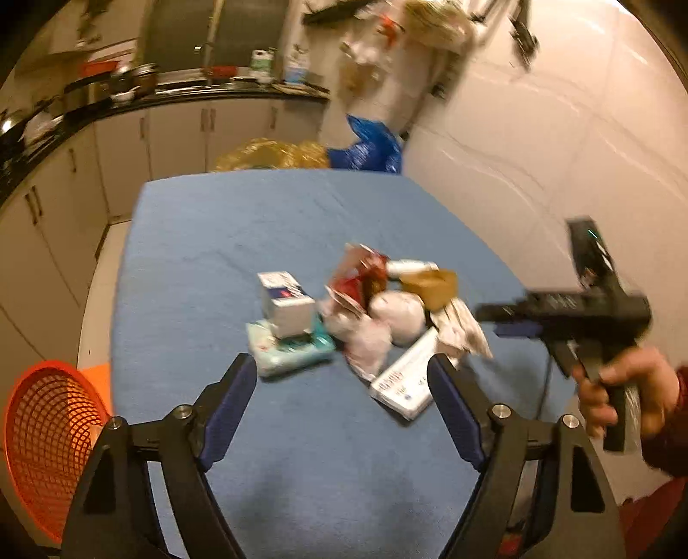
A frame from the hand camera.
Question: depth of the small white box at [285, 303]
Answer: 22.6 cm.

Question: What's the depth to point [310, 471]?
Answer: 18.1 cm.

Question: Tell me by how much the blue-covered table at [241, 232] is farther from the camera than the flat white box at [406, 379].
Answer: 12.6 cm.

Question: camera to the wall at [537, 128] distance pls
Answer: 44.1 cm.

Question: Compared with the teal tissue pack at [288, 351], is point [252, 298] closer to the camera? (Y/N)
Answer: N.

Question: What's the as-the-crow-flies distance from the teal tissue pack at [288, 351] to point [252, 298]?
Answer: 9.1 cm.

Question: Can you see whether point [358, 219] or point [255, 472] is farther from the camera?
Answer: Point [358, 219].

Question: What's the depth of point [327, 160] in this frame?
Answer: 92.6 cm.

